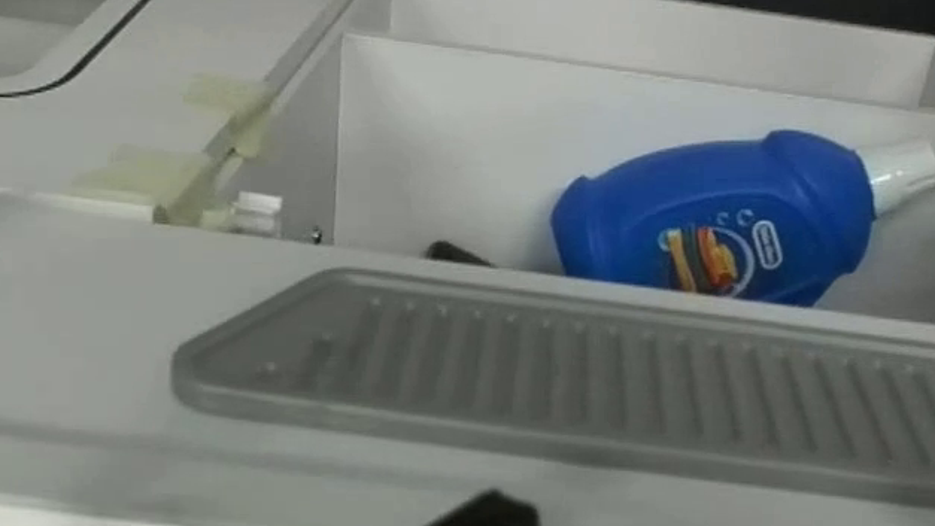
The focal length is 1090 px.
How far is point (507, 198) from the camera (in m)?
0.400
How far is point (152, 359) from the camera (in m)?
0.166
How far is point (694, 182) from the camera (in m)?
0.360
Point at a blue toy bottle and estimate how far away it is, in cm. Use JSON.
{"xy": [722, 219], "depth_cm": 35.7}
